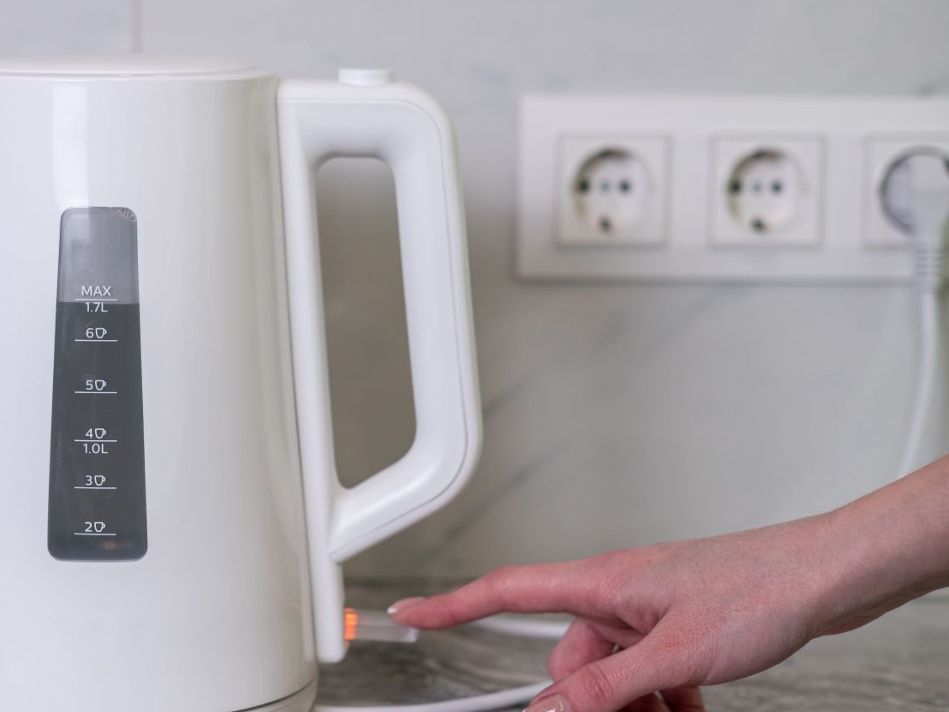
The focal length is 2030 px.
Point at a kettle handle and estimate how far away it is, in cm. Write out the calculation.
Location: (428, 319)
Edge pixels: (341, 654), (374, 77)
Span in the image = sqrt((374 - 341)^2 + (654 - 77)^2) = 578 px
Actual span ≈ 20.9 cm
Distance from the camera = focal length * actual span / span in the image = 2030 * 20.9 / 578 = 73.4 cm
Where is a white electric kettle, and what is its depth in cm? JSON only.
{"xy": [151, 400], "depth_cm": 69.9}
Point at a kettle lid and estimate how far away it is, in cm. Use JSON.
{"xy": [113, 66], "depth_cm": 69.9}
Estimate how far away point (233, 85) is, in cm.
70.1
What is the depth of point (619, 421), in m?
0.94
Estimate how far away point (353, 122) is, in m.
0.72
